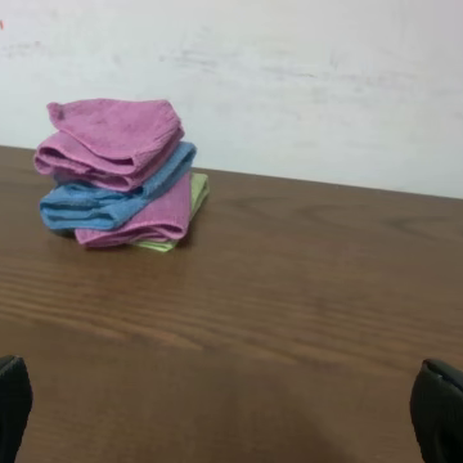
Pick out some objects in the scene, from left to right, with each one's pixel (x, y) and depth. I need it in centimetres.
1. blue towel: [80, 203]; 39.9 cm
2. pink towel: [113, 144]; 40.3 cm
3. pink towel: [166, 217]; 40.7 cm
4. green towel: [199, 190]; 51.2 cm

